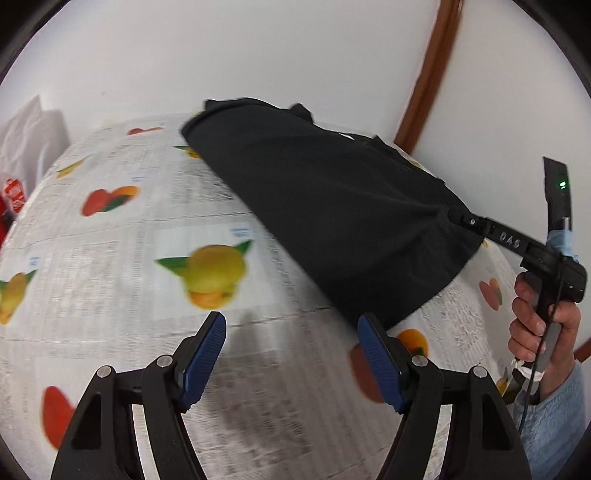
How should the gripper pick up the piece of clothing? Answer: Pinch a raised fold or edge of the fabric gently and lift it slowly, without catching the cloth beneath.
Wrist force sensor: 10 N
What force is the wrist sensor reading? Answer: 10 N
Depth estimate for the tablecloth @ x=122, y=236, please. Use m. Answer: approx. 0.165 metres
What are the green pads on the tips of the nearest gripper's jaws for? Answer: Those pads are blue, not green.
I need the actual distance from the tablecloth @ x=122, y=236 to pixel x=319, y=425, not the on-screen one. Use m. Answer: approx. 0.218 metres
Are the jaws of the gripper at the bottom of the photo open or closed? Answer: The jaws are open, with a wide gap between them.
